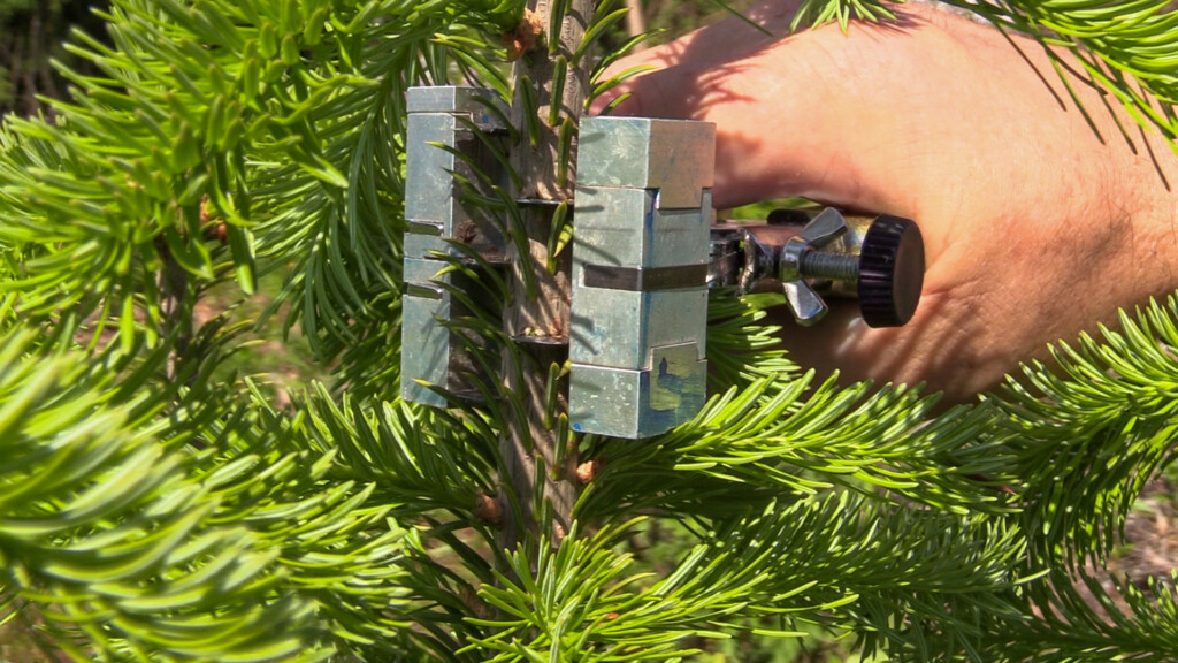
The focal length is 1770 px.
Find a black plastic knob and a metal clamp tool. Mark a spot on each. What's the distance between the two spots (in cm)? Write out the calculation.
Black plastic knob: at (890, 272), depth ≈ 42.0 cm
Metal clamp tool: at (659, 269), depth ≈ 36.9 cm
Offset in the image plane ≈ 5.7 cm
Depth offset = 42.0 − 36.9 = 5.1 cm
Distance = √(offset in the image plane² + depth offset²) = √(5.7² + 5.1²) = 7.6 cm
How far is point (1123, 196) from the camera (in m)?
0.503
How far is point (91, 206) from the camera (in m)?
0.299
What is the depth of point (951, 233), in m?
0.467
